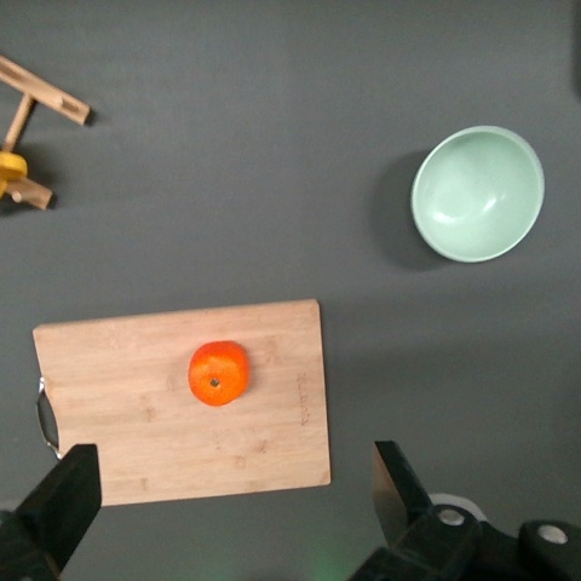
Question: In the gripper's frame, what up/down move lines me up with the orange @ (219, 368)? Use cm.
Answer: down by 4.4

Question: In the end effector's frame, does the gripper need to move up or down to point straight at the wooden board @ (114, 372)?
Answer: down

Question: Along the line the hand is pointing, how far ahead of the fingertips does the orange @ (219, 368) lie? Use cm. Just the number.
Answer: 32.9

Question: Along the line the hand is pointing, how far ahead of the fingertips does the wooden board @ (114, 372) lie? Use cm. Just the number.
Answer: 38.6

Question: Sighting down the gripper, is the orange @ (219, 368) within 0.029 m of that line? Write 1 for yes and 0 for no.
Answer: 0

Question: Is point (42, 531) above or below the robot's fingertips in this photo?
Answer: below

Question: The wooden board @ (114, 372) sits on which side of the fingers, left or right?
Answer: left

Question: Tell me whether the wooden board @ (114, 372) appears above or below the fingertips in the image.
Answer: above

